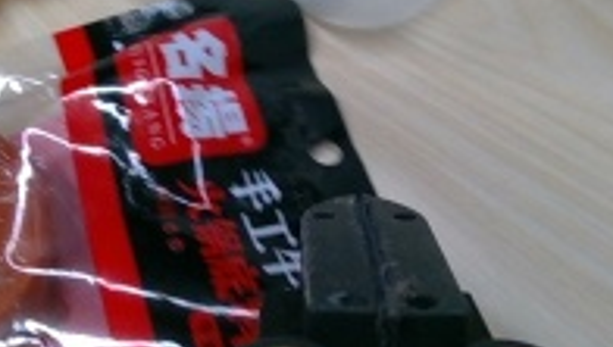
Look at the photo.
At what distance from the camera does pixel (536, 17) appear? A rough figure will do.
Pixel (536, 17) sits about 20 centimeters away.
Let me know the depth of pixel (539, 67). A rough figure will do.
Its depth is about 19 centimeters.
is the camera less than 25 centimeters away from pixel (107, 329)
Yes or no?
Yes.
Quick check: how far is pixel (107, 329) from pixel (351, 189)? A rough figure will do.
I get 7 centimeters.
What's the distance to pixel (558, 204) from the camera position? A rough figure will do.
Roughly 16 centimeters.
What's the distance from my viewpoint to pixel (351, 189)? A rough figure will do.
Roughly 17 centimeters from the viewpoint.
